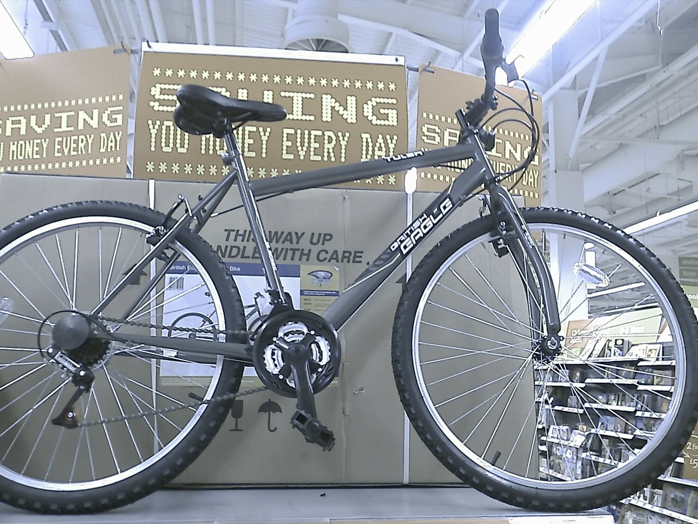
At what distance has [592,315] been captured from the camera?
489 centimetres

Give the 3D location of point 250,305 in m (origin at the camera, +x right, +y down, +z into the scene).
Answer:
(-0.23, 0.10, 1.36)

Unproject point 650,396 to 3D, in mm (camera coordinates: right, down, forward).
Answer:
(1829, 817, 3555)

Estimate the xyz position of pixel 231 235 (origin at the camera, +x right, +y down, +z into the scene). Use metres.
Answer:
(-0.29, -0.07, 1.45)

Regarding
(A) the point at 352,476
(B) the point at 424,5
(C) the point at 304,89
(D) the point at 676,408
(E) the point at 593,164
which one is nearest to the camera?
(D) the point at 676,408

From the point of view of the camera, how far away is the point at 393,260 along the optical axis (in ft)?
4.28

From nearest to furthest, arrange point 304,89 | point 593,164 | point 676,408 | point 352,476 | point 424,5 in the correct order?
point 676,408, point 352,476, point 304,89, point 424,5, point 593,164

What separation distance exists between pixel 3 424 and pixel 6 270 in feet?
1.17

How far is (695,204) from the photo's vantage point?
21.3 ft

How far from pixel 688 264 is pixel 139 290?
746 cm

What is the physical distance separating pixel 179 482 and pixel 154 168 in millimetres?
794

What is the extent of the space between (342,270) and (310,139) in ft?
1.30

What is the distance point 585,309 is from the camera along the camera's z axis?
6047mm

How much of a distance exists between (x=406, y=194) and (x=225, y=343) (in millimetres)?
624

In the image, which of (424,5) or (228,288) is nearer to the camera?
(228,288)

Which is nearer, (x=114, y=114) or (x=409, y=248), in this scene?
(x=409, y=248)

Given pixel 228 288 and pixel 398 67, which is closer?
pixel 228 288

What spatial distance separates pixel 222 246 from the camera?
1440mm

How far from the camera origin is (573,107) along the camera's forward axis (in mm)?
5879

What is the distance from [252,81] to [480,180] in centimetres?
72

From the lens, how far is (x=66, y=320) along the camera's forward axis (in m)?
1.13

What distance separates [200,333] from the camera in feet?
4.45

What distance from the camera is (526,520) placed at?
1058 mm
